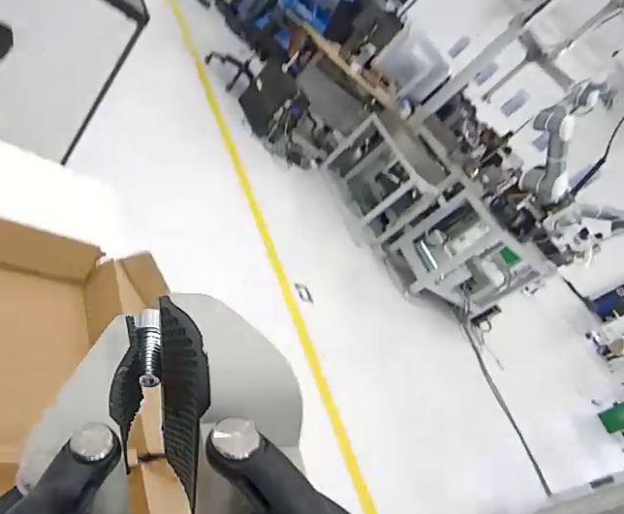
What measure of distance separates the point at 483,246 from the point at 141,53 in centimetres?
293.8

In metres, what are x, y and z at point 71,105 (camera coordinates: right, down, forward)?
(-0.549, -0.354, 1.016)

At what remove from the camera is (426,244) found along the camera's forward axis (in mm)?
4454

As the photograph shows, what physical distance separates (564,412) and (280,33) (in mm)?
4769

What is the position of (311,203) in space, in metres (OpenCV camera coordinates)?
(-0.053, -0.407, 3.805)

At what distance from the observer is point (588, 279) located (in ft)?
24.375

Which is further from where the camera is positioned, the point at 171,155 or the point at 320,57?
the point at 320,57

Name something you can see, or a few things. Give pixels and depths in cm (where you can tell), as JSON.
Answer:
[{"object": "small threaded metal bolt", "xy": [149, 345]}, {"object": "brown cardboard box", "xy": [8, 335], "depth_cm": 51.2}]

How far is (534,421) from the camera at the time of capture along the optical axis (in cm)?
443.1

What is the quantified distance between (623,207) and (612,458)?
2615 mm

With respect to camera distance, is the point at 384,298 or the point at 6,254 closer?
the point at 6,254

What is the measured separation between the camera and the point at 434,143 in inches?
185.83

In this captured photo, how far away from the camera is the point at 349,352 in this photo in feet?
8.955

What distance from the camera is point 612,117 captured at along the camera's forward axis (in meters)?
4.605

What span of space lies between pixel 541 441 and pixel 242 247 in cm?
324.9

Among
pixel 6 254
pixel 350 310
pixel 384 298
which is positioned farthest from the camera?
pixel 384 298

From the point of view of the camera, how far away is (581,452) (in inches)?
191.03

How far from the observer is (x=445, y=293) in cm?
438.2
